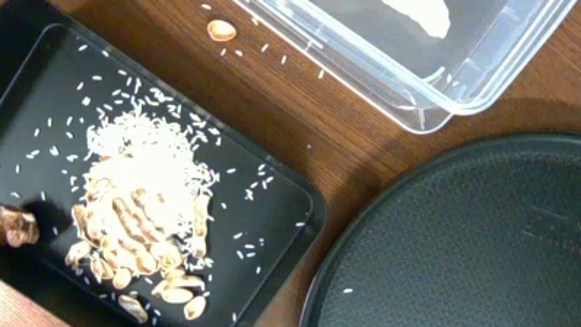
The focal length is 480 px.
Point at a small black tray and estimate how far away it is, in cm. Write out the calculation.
Pixel: (38, 54)
Edges: (38, 301), (178, 92)
Size in pixels = √((178 - 38)² + (301 - 92)²) = 252 px
True size ≈ 19.1 cm
Distance = focal length × true size / size in pixels = 480 × 19.1 / 252 = 36.4 cm
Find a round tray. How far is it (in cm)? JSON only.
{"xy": [537, 241], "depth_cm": 37.6}
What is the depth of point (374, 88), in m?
0.365
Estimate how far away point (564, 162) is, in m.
0.369
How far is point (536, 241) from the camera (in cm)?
37.6
